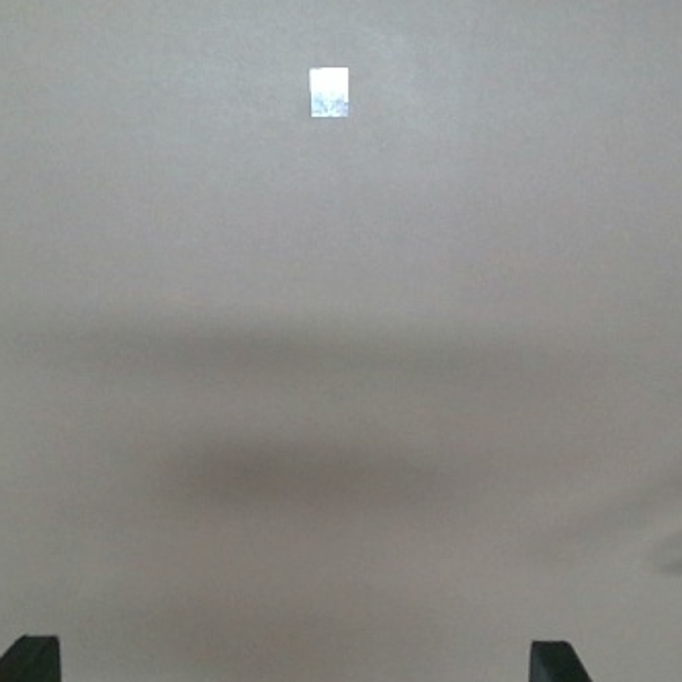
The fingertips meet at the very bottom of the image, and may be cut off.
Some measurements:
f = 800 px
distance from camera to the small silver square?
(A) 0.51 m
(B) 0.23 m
A
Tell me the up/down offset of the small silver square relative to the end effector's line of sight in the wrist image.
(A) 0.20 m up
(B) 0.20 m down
A
